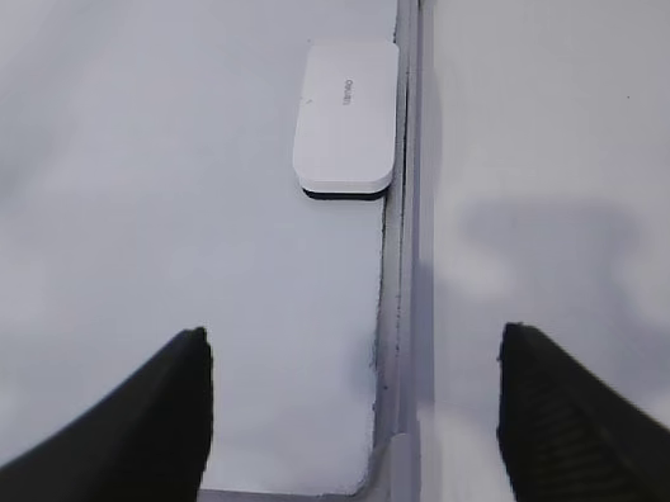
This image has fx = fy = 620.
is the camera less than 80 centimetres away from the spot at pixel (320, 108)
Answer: Yes
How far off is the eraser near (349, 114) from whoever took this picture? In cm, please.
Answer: 38.6 centimetres.
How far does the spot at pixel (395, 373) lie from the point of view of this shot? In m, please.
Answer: It's roughly 0.318 metres from the lens.
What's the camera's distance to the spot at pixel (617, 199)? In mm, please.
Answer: Its depth is about 378 millimetres.
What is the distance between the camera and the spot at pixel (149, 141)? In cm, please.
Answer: The camera is 42.3 centimetres from the spot at pixel (149, 141).
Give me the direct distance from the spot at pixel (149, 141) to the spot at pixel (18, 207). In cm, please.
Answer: About 8.9 centimetres, straight-line.
